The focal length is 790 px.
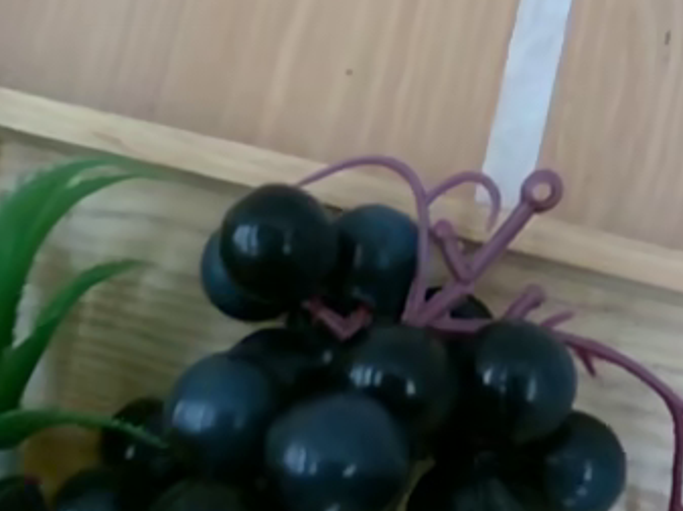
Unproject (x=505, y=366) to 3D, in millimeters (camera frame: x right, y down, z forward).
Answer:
(27, 18, 126)

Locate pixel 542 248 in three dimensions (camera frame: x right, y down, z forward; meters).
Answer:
(0.040, -0.001, 0.156)

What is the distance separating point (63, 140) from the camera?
0.17 m

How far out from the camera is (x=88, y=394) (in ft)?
0.58

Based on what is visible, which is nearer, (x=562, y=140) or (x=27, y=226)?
(x=27, y=226)

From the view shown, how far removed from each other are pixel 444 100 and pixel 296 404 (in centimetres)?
9.8

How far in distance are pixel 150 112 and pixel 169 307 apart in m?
0.05

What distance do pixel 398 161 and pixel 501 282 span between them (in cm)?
3.5

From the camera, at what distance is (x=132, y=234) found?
0.18 metres

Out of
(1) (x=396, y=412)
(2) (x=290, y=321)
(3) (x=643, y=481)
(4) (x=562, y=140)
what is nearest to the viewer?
(1) (x=396, y=412)

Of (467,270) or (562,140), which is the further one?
(562,140)

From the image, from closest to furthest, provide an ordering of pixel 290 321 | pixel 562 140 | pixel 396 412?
1. pixel 396 412
2. pixel 290 321
3. pixel 562 140

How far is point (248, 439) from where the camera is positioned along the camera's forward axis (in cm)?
11.6

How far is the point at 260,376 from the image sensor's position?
0.12 metres

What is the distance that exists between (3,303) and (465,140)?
0.348ft

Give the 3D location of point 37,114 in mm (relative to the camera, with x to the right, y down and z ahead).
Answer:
(-65, -30, 170)

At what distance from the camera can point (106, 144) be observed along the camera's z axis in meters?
0.17

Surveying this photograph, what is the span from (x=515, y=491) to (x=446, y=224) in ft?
0.18

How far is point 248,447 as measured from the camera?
11.6 cm

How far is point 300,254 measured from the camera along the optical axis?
0.13 m

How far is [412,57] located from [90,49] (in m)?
0.08

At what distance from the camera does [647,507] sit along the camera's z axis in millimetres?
162

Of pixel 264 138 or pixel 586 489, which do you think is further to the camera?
pixel 264 138
